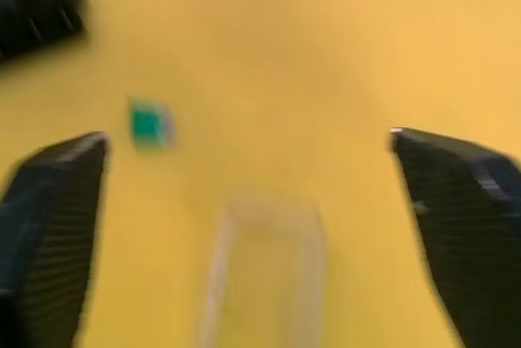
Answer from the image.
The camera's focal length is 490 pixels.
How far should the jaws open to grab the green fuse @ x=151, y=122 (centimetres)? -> 1.6 centimetres
